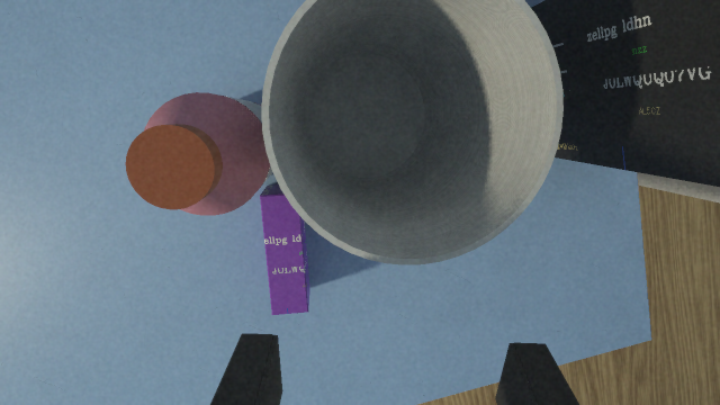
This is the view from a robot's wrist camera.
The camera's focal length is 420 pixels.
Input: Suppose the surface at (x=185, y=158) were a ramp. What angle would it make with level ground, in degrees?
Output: About 0 deg.
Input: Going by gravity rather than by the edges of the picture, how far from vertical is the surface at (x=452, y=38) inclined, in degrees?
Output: About 1 deg.
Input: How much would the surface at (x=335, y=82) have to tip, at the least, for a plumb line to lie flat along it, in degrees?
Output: About 90 deg.
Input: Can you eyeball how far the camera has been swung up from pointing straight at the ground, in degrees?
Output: About 13 deg.
